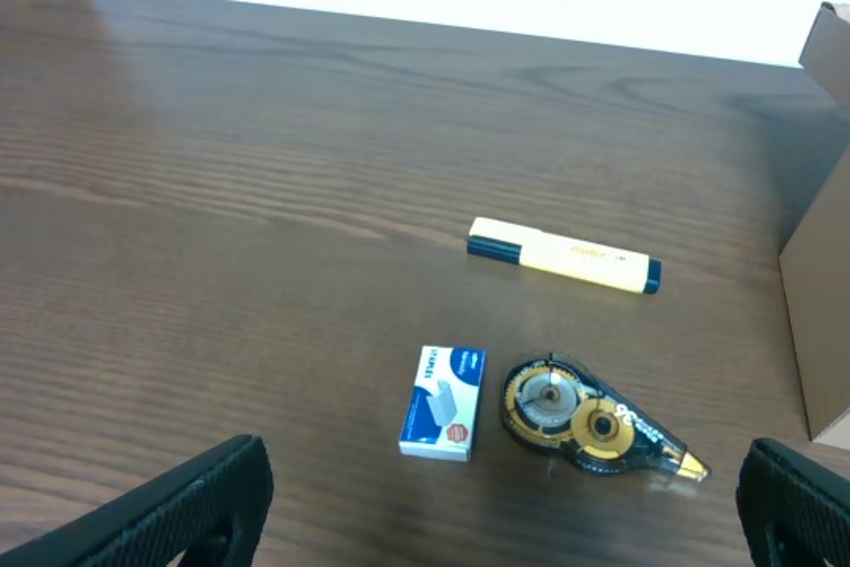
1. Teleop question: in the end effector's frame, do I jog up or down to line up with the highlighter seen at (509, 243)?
For pointing at the highlighter seen at (509, 243), the required vertical shift in the gripper frame is down.
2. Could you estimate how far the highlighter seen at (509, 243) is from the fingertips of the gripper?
The gap from the gripper tips to the highlighter seen at (509, 243) is around 22.1 cm.
